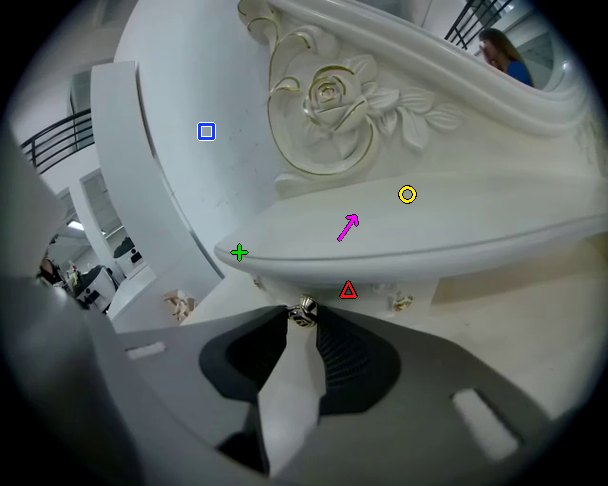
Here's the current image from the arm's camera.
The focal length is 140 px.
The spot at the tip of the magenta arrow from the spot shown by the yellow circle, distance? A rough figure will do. 46 mm
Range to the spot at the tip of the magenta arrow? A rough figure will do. 86 mm
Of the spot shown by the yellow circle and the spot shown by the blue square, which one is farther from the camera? the spot shown by the blue square
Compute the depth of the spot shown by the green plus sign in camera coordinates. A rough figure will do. 102 mm
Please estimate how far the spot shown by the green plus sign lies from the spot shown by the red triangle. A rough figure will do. 84 mm
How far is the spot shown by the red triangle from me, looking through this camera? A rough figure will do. 96 mm
